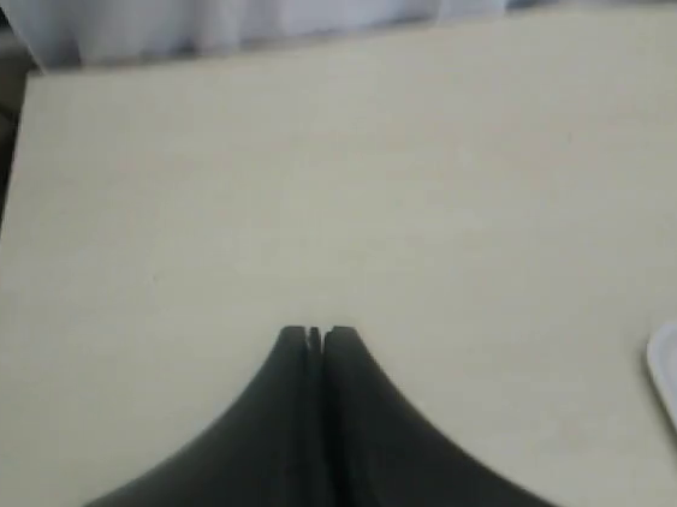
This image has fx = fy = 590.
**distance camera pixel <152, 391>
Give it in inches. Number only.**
16.2

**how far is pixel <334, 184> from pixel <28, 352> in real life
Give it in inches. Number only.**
10.5

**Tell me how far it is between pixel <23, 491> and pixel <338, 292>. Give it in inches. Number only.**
9.6

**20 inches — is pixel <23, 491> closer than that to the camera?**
Yes.

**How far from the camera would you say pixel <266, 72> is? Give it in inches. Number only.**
22.6

